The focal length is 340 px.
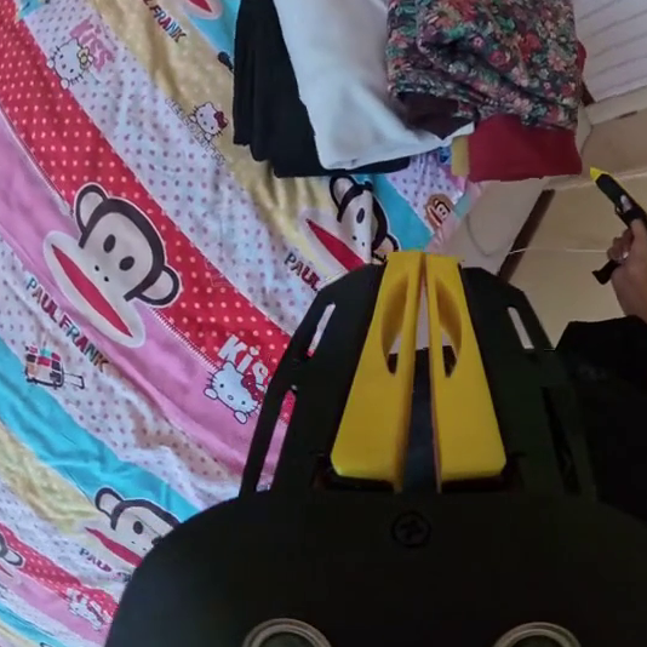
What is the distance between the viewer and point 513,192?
1.732 metres

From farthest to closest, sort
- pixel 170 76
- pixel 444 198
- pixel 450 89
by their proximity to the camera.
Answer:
pixel 444 198, pixel 170 76, pixel 450 89

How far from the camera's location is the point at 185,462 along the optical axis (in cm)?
56.3

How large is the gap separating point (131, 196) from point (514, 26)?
0.650 meters

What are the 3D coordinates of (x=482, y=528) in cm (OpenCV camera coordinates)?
(2.4, 3.6, 4.8)

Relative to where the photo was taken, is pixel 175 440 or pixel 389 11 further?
pixel 175 440

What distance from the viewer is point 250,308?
0.582 meters

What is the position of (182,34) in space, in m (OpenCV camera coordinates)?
(-0.305, -0.494, 0.472)

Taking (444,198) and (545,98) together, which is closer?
(545,98)

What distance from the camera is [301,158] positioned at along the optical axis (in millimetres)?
483

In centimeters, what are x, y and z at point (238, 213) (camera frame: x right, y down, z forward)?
(-15.1, -17.8, 56.3)

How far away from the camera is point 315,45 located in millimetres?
356

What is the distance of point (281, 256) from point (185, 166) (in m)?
0.225

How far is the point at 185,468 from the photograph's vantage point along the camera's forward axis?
561 mm

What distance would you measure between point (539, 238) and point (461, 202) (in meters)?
1.338

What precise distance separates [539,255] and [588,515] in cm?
195.1

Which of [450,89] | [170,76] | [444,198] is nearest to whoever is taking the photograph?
[450,89]

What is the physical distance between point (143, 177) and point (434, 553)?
2.034ft

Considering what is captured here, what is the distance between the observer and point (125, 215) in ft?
1.674

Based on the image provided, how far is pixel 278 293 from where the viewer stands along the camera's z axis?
59.3 cm

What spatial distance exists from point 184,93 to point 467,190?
0.632 meters

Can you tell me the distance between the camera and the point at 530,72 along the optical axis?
32.6 centimetres
